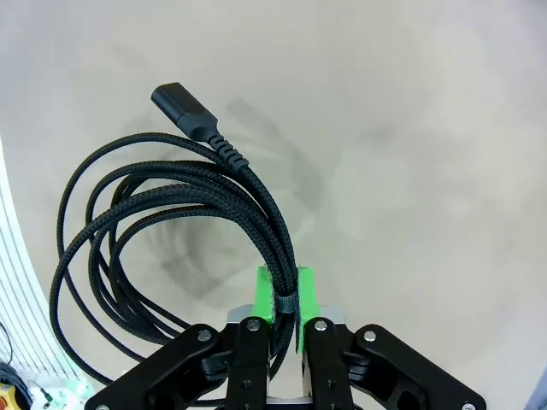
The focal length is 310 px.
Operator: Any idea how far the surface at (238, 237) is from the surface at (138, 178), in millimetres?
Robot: 93
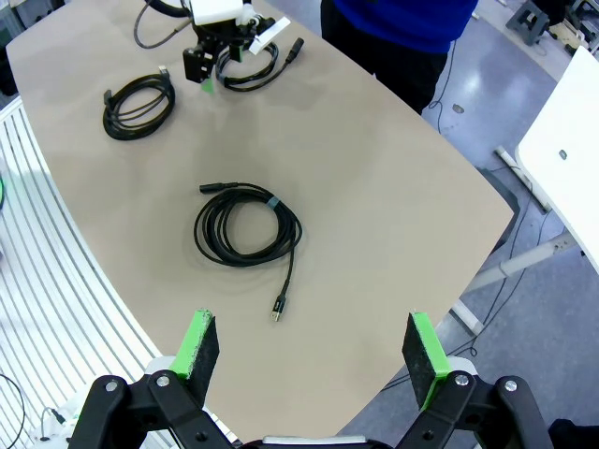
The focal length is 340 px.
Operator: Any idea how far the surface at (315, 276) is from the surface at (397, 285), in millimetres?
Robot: 122
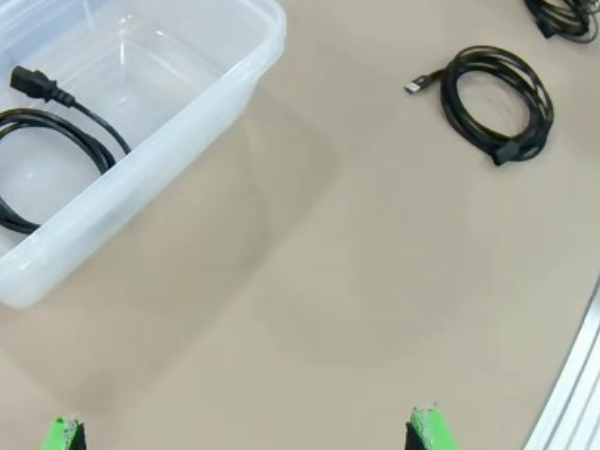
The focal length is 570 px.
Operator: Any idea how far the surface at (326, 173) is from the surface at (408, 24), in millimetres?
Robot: 265
